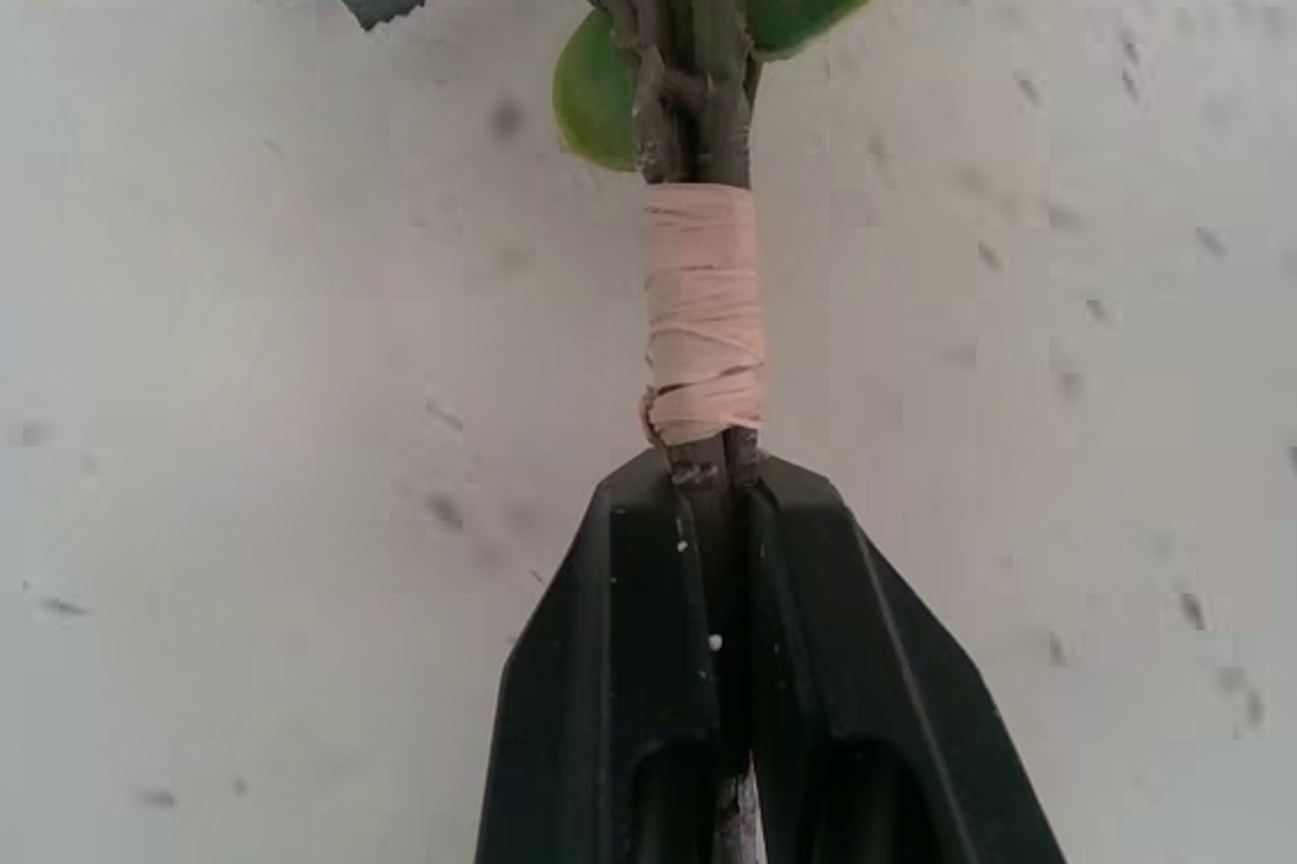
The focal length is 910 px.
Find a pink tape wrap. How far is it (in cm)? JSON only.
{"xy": [702, 308], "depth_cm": 9.3}
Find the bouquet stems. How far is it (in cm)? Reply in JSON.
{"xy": [684, 69], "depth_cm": 9.4}
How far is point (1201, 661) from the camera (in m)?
0.132
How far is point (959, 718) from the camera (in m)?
0.064
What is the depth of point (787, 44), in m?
0.101
